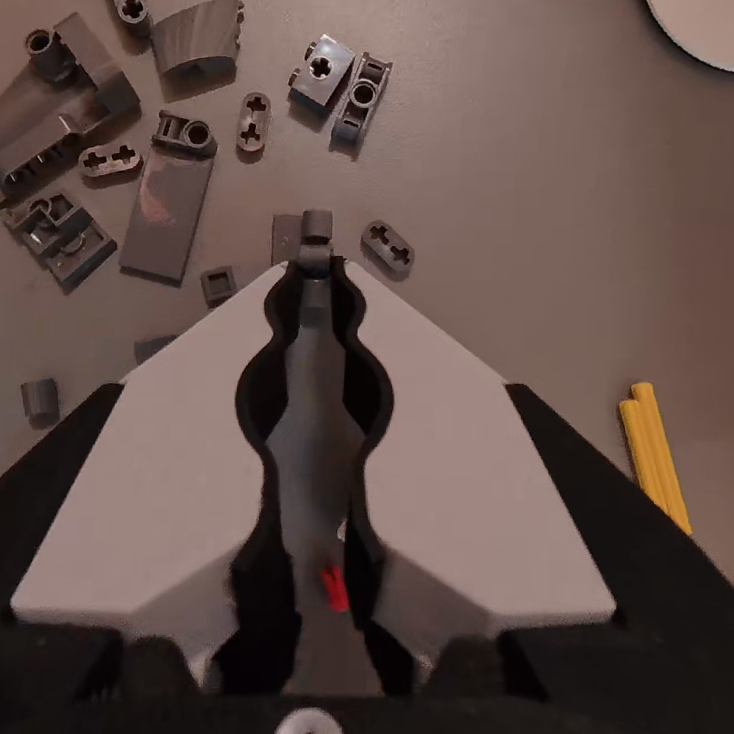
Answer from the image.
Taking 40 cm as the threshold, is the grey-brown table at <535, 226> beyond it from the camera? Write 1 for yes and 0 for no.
0
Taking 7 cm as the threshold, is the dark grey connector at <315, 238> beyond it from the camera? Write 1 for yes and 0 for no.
1
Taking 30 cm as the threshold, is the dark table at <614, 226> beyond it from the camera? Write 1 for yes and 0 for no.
0
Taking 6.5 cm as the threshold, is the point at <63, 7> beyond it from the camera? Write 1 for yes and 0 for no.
1
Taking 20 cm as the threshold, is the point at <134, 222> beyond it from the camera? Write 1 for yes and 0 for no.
0
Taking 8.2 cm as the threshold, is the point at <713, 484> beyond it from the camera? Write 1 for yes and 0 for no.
1
